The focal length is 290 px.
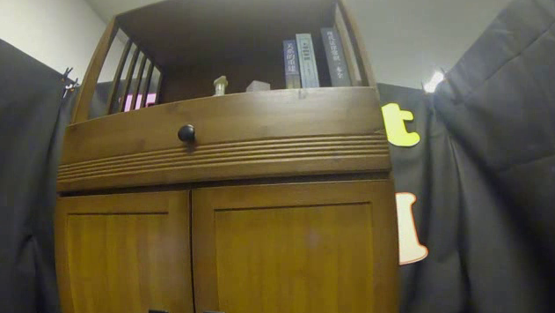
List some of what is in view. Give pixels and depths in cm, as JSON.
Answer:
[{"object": "cabinet", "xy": [223, 234], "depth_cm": 36.3}, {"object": "round knob", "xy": [186, 133], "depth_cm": 40.0}]

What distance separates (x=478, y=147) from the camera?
3.056 feet

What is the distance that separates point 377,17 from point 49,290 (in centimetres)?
223.3

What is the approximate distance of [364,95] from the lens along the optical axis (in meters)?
0.429

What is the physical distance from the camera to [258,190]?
381 millimetres

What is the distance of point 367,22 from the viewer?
1515 millimetres

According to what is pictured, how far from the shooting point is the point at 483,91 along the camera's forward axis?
2.908 feet

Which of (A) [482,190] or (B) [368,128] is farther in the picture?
(A) [482,190]

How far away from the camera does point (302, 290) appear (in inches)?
12.90

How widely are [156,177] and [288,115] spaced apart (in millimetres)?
224

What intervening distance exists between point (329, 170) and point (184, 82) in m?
0.701

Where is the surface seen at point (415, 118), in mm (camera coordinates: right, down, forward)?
(691, -242, 1304)

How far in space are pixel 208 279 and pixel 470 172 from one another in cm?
110.3

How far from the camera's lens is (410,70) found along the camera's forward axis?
150.9 cm

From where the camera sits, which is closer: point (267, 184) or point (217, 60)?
point (267, 184)

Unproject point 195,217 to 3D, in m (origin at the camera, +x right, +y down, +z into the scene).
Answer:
(-0.115, 0.094, 0.374)

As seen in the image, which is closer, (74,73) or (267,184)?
(267,184)

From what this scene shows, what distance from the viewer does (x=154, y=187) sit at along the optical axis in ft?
1.312
